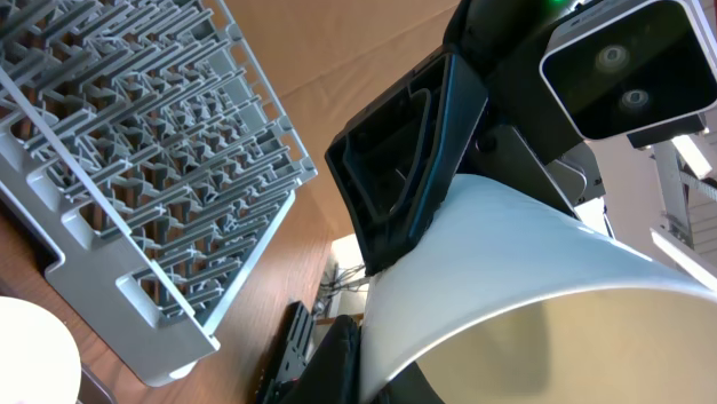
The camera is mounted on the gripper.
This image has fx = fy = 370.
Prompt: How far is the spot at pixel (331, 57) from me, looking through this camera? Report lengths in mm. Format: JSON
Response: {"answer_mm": 835}

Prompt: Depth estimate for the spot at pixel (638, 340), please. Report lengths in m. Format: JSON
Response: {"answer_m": 0.086}

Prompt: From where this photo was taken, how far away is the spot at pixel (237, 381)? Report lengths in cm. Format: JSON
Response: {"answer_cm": 50.2}

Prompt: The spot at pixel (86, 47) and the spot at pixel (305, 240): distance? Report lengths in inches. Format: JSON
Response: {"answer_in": 21.1}

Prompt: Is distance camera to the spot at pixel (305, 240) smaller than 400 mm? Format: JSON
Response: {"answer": false}

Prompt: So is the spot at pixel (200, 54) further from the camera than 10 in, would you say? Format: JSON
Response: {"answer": true}

